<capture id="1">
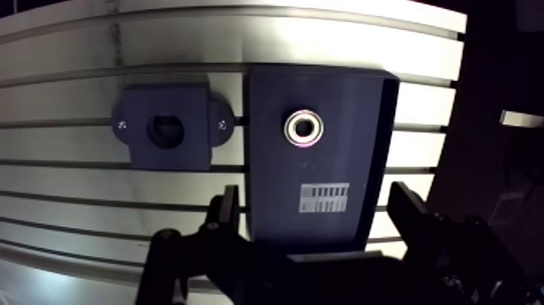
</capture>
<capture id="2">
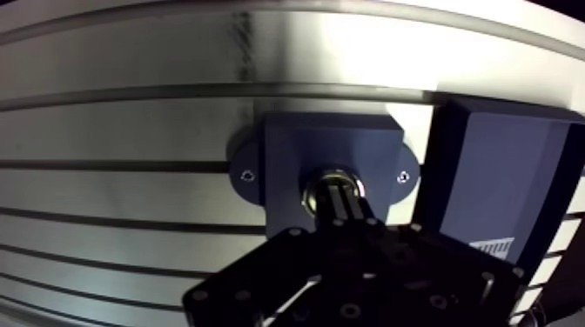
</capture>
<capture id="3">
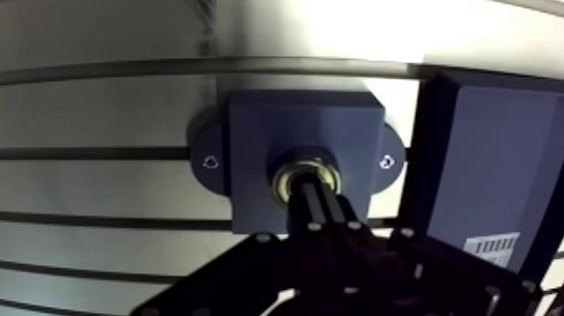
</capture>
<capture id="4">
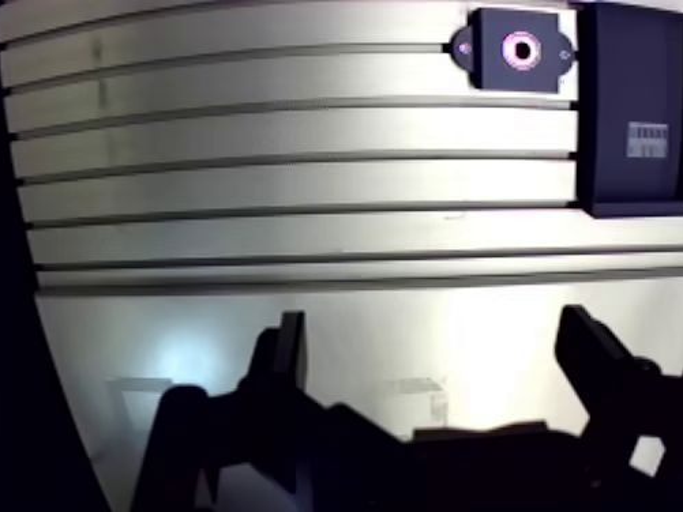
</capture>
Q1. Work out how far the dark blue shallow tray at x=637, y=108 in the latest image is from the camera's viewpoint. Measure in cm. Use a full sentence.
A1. The distance from the camera to the dark blue shallow tray at x=637, y=108 in the latest image is 44.7cm.

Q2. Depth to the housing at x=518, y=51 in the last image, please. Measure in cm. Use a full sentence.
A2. From where the picture was taken, the housing at x=518, y=51 in the last image is about 42.0cm away.

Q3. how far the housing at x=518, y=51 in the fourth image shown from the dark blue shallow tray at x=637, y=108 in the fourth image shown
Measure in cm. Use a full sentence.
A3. Measured in 3D, the distance from the housing at x=518, y=51 in the fourth image shown to the dark blue shallow tray at x=637, y=108 in the fourth image shown is 14.4cm.

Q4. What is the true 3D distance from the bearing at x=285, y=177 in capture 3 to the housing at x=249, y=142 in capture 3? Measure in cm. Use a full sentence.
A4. Measured point to point, the bearing at x=285, y=177 in capture 3 and the housing at x=249, y=142 in capture 3 are 2.4cm apart.

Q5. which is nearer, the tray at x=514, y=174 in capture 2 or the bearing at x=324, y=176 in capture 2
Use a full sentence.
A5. Of the tray at x=514, y=174 in capture 2 and the bearing at x=324, y=176 in capture 2, nearest the camera position is the bearing.

